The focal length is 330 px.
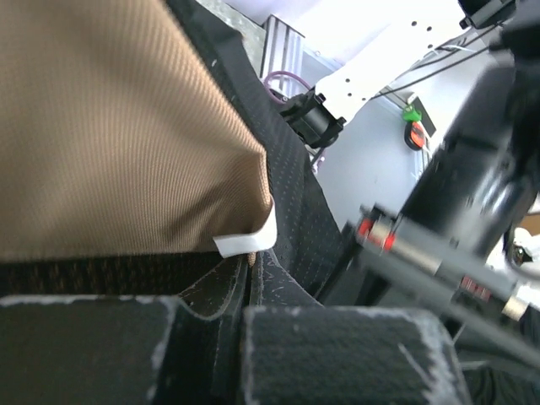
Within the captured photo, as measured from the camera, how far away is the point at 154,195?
5.11 inches

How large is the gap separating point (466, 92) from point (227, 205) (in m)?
1.067

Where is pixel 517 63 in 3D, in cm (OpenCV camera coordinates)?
(13.7, -7.8, 18.0)

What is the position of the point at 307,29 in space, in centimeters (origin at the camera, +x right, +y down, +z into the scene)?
(8.5, -38.5, 72.2)

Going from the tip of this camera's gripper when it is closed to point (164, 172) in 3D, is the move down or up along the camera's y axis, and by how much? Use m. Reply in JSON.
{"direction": "up", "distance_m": 0.030}

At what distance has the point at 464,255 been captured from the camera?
6.54 inches

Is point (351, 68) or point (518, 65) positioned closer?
point (518, 65)

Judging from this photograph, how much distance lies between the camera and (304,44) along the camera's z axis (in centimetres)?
73.7

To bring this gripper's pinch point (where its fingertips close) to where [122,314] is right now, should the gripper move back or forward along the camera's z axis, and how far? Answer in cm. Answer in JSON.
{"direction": "back", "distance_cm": 11.6}

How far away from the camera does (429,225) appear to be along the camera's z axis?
0.603ft

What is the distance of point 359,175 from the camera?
2.413ft

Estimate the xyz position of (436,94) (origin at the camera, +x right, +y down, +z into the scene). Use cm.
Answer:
(49.8, -32.8, 97.1)

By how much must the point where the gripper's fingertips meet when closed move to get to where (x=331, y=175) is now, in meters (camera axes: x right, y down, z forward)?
(0.134, -0.077, 0.530)

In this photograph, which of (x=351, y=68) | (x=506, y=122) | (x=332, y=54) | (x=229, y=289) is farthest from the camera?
(x=332, y=54)

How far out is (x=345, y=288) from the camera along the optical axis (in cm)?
16.5

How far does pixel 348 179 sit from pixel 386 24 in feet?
1.099

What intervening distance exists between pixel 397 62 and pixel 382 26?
1.097ft

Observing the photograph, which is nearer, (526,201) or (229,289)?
(229,289)

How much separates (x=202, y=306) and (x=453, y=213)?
0.519 feet

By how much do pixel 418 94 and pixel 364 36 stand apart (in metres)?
0.354

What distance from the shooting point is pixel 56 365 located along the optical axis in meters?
0.030

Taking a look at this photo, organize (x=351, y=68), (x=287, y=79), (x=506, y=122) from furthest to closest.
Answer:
(x=287, y=79) > (x=351, y=68) > (x=506, y=122)

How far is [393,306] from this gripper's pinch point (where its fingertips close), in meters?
0.074

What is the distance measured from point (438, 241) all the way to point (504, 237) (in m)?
0.055

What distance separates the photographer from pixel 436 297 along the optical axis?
150 millimetres

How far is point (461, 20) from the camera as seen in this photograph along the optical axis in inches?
15.34
